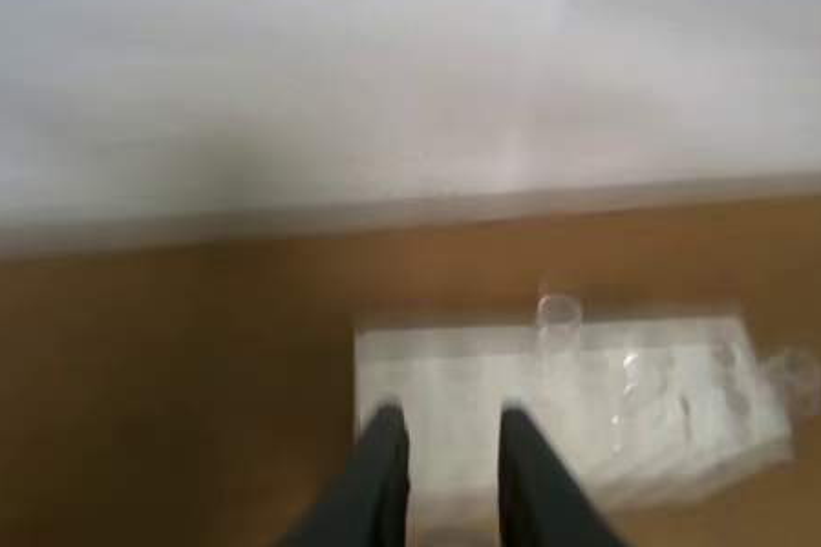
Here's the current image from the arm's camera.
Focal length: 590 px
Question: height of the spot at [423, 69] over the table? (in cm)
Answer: roughly 9.7 cm

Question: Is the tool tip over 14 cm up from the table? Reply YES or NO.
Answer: YES

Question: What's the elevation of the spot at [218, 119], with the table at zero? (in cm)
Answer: roughly 6.3 cm

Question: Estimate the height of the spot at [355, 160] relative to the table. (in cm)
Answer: roughly 2.2 cm

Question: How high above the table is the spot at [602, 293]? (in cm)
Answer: roughly 0.0 cm

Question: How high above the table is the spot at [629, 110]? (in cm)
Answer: roughly 5.8 cm

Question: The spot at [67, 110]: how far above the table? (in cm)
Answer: roughly 7.4 cm

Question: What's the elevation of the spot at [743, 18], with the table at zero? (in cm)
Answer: roughly 13.0 cm

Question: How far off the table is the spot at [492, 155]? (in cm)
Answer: roughly 2.1 cm

